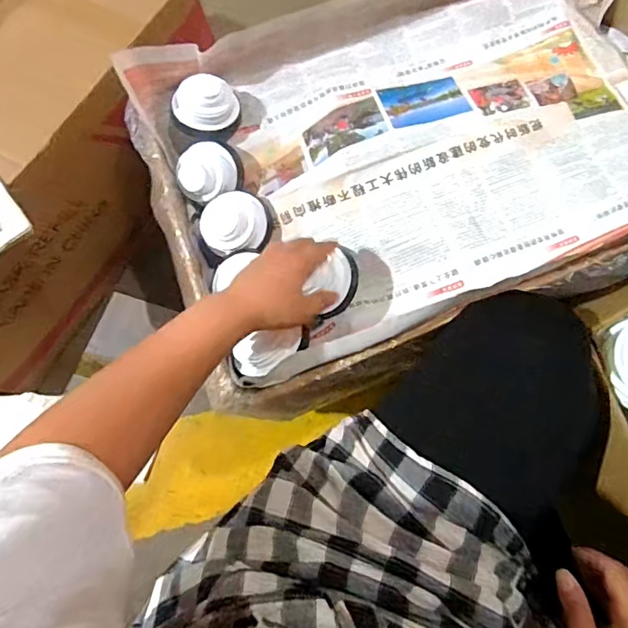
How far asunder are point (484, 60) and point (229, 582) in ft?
2.205

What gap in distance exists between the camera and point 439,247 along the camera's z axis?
22.69 inches

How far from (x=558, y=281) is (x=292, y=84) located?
0.428 m

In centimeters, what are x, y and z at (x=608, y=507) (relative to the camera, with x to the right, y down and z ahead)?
(31.7, 20.2, 53.2)

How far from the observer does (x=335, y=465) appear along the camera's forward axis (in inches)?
17.98

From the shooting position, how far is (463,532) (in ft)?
1.360

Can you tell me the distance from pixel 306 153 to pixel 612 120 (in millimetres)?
409

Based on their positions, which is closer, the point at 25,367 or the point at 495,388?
the point at 495,388

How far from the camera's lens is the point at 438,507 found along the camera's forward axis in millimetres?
420

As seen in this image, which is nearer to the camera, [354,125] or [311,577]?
[311,577]

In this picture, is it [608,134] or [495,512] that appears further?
[608,134]

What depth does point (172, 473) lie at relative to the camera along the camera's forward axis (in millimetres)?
872

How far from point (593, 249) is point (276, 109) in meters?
0.436

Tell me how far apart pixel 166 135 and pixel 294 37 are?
0.216 m

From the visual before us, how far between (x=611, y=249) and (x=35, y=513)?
54.5 centimetres

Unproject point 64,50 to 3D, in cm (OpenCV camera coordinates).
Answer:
(-37.1, -39.9, 73.2)

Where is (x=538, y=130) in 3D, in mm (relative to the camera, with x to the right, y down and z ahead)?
(294, -241, 588)

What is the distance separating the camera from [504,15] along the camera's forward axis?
2.050 feet

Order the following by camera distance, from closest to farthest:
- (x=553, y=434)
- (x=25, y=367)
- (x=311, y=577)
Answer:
(x=311, y=577) → (x=553, y=434) → (x=25, y=367)

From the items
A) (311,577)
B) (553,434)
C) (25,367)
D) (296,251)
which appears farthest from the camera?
(25,367)

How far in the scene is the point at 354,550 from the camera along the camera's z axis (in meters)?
0.424

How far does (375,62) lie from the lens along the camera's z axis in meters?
0.633

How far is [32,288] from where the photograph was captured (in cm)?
76.8
